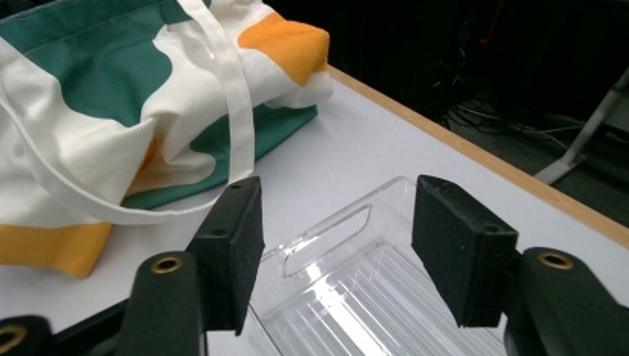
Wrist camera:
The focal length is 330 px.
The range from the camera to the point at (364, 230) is 0.33 metres.
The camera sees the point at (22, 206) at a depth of 0.22 metres.
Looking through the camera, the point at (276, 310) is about 0.26 metres away.
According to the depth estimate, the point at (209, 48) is 0.33 metres from the camera.
